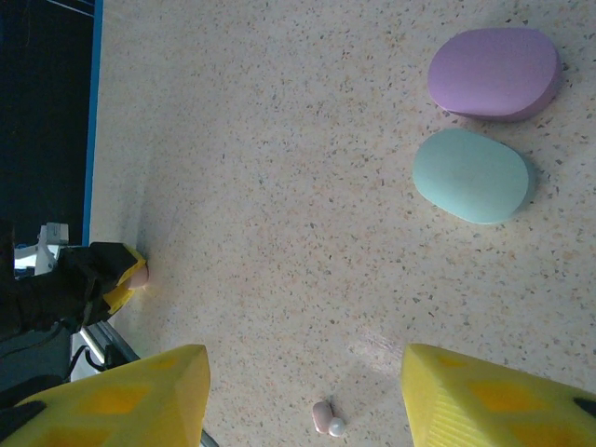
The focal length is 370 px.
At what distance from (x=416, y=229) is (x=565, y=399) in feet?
0.550

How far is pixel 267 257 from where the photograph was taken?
32.1 cm

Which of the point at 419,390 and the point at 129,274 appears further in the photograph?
the point at 129,274

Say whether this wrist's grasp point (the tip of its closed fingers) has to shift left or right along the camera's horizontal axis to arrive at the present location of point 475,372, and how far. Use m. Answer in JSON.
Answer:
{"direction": "right", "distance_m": 0.034}

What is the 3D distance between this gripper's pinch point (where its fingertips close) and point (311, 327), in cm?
19.8

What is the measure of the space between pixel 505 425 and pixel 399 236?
18.1 cm

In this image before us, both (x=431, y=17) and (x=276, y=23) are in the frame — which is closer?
(x=431, y=17)

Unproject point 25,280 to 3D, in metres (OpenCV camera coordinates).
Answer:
(-0.288, 0.056, 0.379)

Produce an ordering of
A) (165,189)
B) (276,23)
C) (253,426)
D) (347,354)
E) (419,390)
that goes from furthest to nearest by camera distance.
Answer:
1. (165,189)
2. (253,426)
3. (276,23)
4. (347,354)
5. (419,390)

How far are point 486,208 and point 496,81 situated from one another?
0.059 meters

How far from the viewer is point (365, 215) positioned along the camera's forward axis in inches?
9.86

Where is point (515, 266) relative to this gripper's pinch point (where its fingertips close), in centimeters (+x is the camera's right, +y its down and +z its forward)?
(11.1, -1.4, 9.5)

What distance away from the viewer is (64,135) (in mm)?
663

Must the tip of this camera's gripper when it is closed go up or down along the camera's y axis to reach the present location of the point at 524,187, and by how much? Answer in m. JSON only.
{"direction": "up", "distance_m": 0.053}

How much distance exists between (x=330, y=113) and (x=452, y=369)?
22.7cm

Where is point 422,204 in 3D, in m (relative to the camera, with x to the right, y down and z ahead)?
(0.075, -0.014, 0.222)

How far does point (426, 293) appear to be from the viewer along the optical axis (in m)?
0.221

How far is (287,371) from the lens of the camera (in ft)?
1.004

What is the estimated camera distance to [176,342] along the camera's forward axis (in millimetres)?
437

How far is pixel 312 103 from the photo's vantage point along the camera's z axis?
282 mm

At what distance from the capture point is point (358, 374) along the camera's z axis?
25.6 centimetres

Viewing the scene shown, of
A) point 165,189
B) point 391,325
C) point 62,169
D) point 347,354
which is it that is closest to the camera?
point 391,325

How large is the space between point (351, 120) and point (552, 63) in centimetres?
12.5

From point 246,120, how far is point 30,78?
0.511 m

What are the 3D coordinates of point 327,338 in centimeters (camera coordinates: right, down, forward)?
(2.1, 8.4, 27.6)

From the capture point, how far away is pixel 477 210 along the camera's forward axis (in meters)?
0.177

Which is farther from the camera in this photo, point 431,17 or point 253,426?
point 253,426
